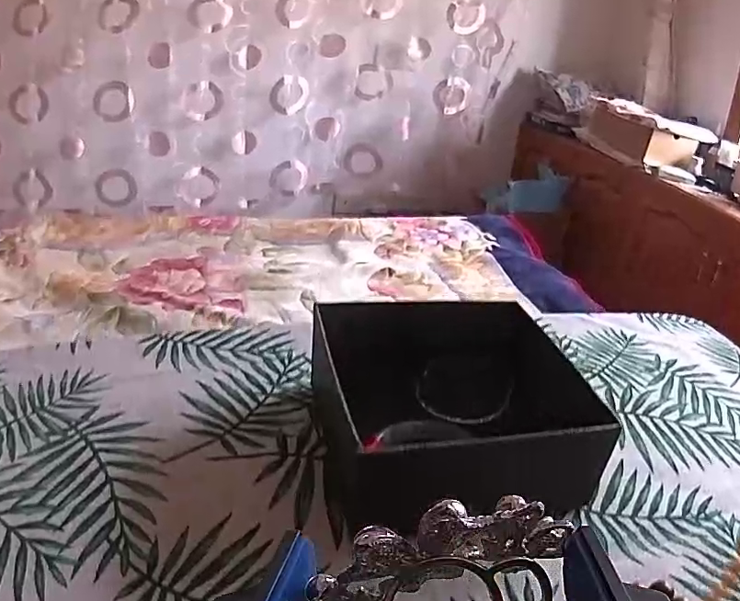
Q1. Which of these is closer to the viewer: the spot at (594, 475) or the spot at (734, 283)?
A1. the spot at (594, 475)

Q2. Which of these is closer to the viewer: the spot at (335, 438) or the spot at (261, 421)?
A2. the spot at (335, 438)

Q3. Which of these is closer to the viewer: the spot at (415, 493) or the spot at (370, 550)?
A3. the spot at (370, 550)

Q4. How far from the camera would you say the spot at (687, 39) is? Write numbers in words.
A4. one hundred seventy-nine centimetres

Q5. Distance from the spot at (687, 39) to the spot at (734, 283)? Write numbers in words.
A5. one hundred fifteen centimetres

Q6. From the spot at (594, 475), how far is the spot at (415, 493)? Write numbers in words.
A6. nine centimetres

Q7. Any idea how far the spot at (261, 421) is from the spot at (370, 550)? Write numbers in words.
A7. twenty-one centimetres

